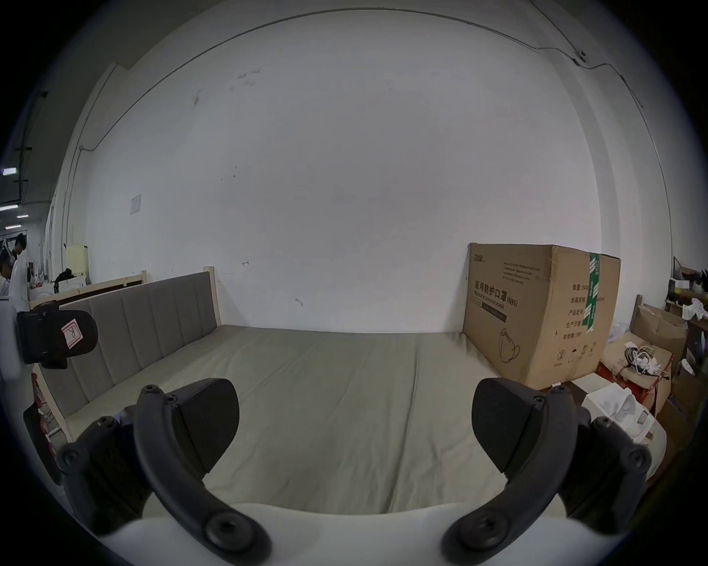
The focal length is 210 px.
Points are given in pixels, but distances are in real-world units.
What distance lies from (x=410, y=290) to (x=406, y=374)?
48.8 cm

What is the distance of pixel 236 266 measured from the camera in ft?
3.76

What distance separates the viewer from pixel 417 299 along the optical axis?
1091mm

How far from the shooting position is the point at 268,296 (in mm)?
1157

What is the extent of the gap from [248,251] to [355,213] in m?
0.65

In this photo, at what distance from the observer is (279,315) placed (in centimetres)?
117.1

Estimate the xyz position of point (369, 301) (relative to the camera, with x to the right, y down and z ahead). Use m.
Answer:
(0.085, 0.097, 1.113)

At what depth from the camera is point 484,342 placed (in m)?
0.82

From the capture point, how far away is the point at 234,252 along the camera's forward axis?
113.0 cm

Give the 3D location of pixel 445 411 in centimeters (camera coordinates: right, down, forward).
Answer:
(26.6, 37.3, 49.7)

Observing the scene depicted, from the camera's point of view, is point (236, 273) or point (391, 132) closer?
point (391, 132)

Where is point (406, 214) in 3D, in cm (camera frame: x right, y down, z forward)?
(26.9, -35.6, 102.0)

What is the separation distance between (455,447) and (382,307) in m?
0.80

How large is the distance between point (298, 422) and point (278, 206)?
102.9 cm

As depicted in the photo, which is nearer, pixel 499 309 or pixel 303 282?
pixel 499 309

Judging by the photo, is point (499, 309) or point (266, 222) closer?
point (499, 309)

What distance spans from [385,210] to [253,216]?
0.75 metres

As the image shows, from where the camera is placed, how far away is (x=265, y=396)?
22.53 inches

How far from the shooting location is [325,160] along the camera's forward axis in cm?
99.8

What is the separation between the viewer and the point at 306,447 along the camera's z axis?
395 millimetres

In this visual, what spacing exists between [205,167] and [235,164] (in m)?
0.28
